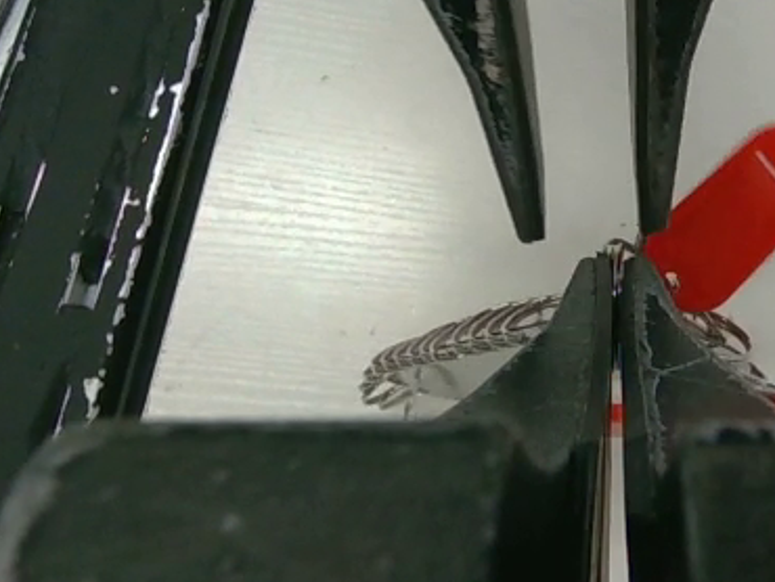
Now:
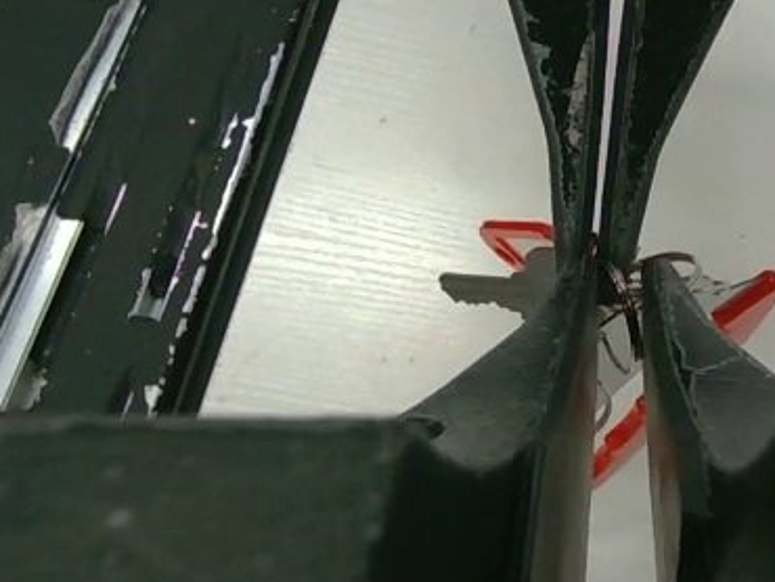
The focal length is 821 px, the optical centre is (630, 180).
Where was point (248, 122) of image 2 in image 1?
[176, 88]
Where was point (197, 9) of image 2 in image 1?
out of view
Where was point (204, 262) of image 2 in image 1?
[138, 242]
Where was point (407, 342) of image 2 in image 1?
[366, 313]
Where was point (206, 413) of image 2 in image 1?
[154, 404]
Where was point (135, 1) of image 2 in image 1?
out of view
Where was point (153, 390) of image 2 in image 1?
[94, 383]
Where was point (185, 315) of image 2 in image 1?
[122, 300]
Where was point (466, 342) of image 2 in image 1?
[430, 309]
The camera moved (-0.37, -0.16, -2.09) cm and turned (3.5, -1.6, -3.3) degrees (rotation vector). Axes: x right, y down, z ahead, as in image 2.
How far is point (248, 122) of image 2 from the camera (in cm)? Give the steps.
Match in image 1: (176, 88)
Lens distortion: small
Without the rotation = (176, 88) rotated by (-3.5, 1.6, 3.3) degrees = (212, 115)
Disparity in x = 212 - 248 = -36 px
Pixels from centre = 212 - 630 = -418 px
Depth = (focal length * move right - pixels from centre * move ahead) / disparity = (821 * (-0.37) - (-418) * (-2.09)) / (-36) = (-303.77 - 873.62) / (-36) = -1177.39 / (-36) = 32.7 cm
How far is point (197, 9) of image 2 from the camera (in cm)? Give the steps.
Match in image 1: out of view, so can't triangulate
Estimated depth ≈ 34.3 cm
